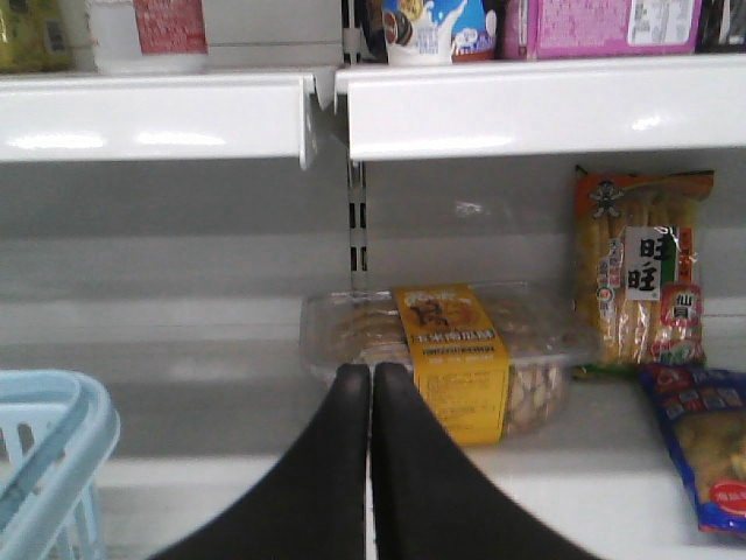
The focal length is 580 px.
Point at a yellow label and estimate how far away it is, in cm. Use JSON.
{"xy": [457, 349], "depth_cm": 44.2}
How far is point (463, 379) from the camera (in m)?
0.437
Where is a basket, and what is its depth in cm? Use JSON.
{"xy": [35, 512], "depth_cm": 23.4}
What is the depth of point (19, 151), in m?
0.242
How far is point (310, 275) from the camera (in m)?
0.646
